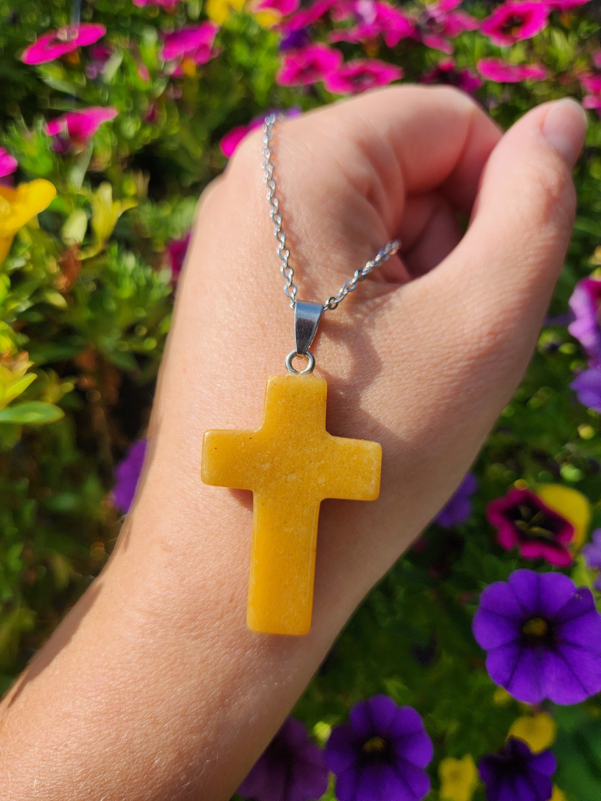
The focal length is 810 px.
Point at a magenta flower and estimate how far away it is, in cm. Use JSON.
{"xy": [531, 527], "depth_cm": 33.1}
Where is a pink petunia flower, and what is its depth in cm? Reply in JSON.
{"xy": [62, 43], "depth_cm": 44.0}
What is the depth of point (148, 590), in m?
0.28
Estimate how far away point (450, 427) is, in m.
0.29
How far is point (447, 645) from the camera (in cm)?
32.9
